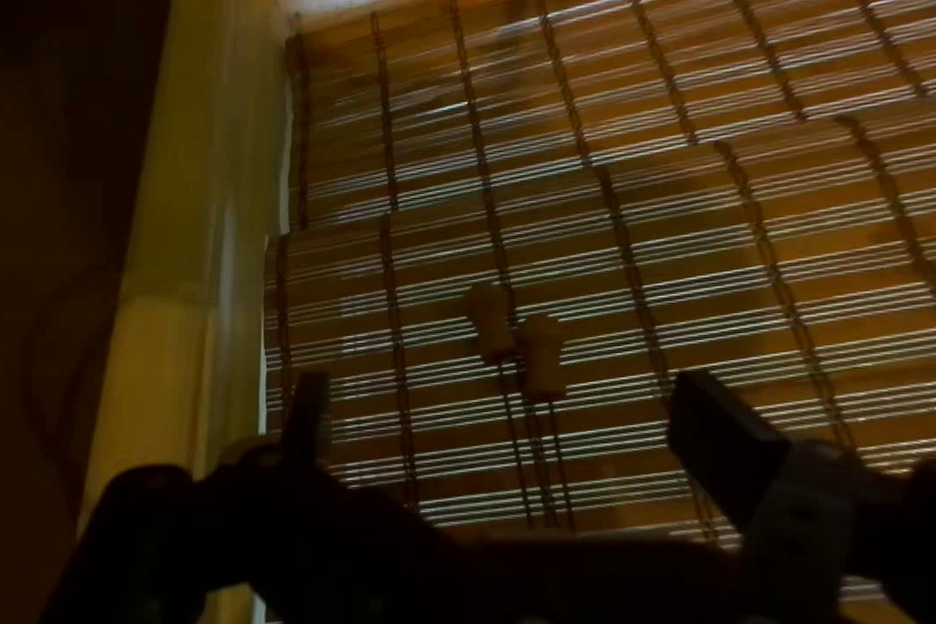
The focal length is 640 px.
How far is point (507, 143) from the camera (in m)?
0.369
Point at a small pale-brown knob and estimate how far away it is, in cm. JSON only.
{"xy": [486, 298], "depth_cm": 28.4}
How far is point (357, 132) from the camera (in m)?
0.400
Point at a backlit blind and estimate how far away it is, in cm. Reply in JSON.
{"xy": [652, 162], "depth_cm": 30.0}
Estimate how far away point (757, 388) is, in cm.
24.6
